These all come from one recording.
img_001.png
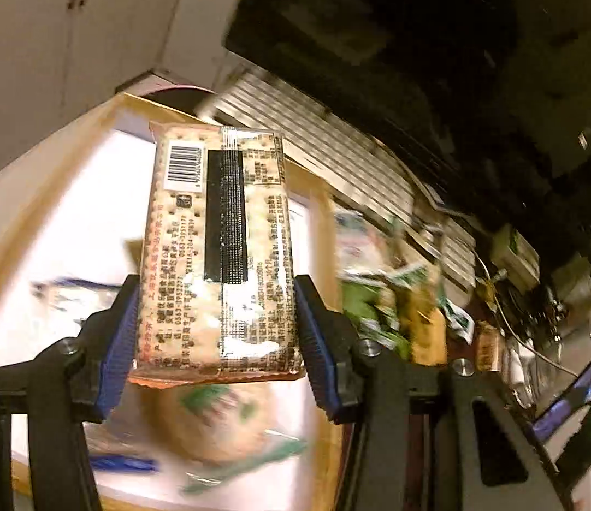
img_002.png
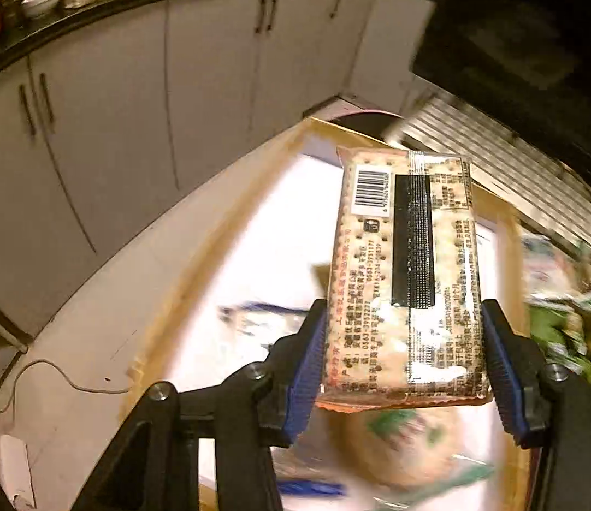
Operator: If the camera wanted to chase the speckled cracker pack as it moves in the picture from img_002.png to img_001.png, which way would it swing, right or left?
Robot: left
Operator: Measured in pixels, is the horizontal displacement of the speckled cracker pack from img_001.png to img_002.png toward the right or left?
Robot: right
